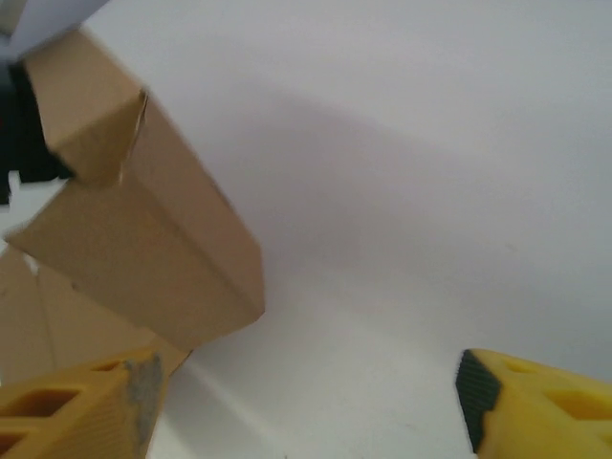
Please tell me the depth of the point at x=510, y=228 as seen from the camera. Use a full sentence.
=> The depth of the point at x=510, y=228 is 11.2 inches.
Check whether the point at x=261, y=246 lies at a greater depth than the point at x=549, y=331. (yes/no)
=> Yes.
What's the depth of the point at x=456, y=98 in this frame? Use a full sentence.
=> The point at x=456, y=98 has a depth from the camera of 14.2 inches.
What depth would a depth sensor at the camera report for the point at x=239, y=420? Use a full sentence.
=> From where the picture was taken, the point at x=239, y=420 is about 10.4 inches away.
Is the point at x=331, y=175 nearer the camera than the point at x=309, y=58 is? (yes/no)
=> Yes.
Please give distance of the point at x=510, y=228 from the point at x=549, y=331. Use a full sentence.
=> As the crow flies, the point at x=510, y=228 to the point at x=549, y=331 is 3.1 inches.
